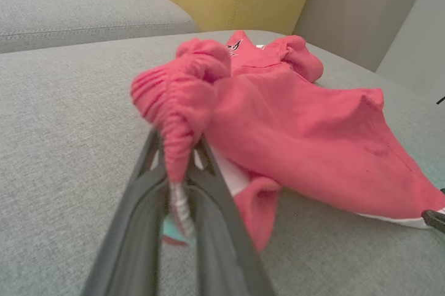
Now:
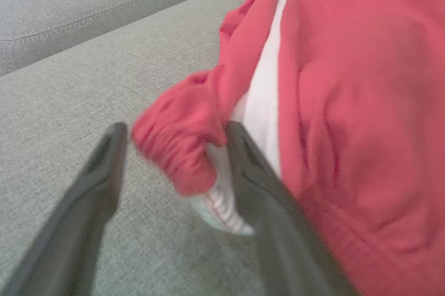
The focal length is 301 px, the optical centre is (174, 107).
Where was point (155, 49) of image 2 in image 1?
[37, 73]
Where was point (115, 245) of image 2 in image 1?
out of view
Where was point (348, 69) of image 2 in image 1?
moved
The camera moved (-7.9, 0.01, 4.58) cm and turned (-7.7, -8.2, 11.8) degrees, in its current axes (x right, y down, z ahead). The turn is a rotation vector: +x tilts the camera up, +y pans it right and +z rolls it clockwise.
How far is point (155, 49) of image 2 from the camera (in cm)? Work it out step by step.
Match in image 1: (37, 73)
Lens distortion: small
With the camera's turn undone = (37, 73) rotated by (7.7, 8.2, -11.8) degrees = (76, 58)
Parallax in x = 76 − 155 = -79 px
Pixels from centre = 76 − 174 = -98 px
Depth = (focal length × move right − pixels from centre × move ahead) ÷ parallax = (301 × (-7.9) − (-98) × 4.58) ÷ (-79) = (-2377.9 − (-448.84)) ÷ (-79) = -1929.06 ÷ (-79) = 24.4 cm
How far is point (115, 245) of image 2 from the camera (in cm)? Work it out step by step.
Match in image 1: out of view, so can't triangulate
Depth by eye ≈ 11.8 cm
